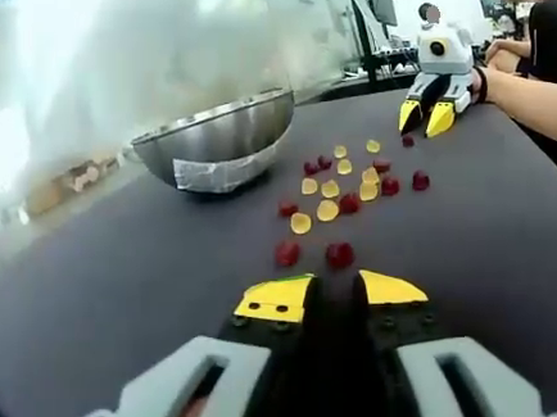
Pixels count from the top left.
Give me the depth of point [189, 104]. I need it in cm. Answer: 76.5 cm
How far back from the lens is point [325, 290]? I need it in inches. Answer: 5.4 in
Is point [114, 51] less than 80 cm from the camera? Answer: Yes
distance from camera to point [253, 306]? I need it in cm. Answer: 9.3 cm
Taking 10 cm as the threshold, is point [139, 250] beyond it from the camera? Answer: Yes
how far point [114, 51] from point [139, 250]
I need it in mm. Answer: 572 mm
